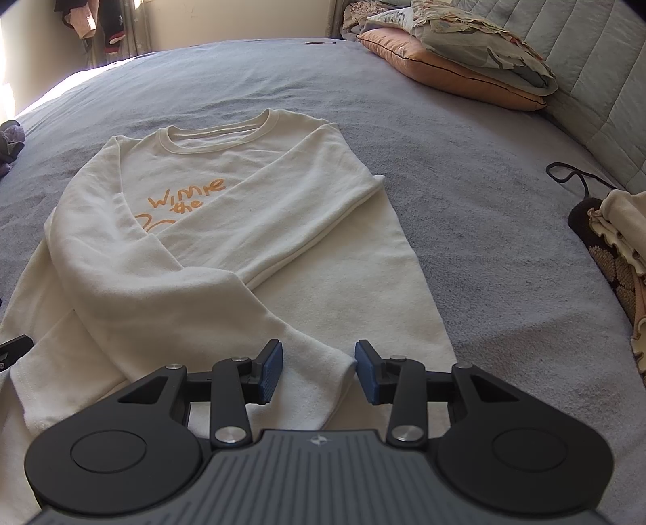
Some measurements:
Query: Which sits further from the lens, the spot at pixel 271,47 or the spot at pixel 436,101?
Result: spot at pixel 271,47
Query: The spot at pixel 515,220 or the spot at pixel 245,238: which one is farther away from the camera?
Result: spot at pixel 515,220
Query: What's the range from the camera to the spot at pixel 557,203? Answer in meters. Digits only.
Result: 0.291
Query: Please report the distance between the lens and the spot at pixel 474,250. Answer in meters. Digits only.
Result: 0.228
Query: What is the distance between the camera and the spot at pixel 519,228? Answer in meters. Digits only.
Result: 0.254
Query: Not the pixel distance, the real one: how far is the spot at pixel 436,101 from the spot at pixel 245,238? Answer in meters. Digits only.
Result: 0.515
